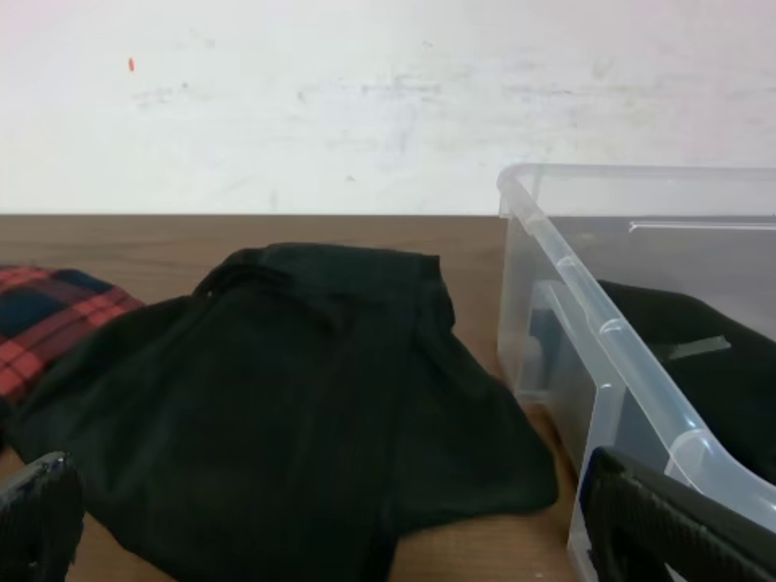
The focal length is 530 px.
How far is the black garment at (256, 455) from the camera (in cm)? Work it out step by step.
Real size ≈ 22.0 cm
Opposite edges: (114, 536), (459, 341)
Size in the image = √((459 - 114)² + (536 - 341)²) = 396 px
Distance from the camera = focal length × real size / size in the image = 530 × 22.0 / 396 = 29.4 cm
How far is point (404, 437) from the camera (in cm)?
26.9
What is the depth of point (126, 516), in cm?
23.6
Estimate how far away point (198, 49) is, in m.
0.518
